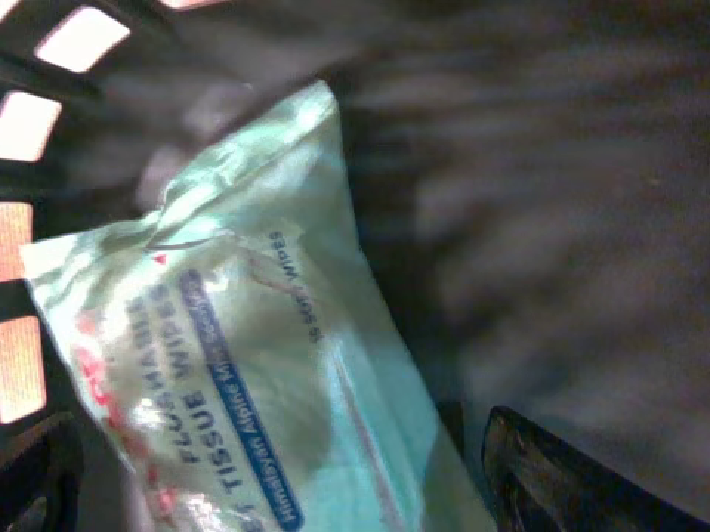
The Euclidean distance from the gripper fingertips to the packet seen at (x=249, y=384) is 1.8cm.
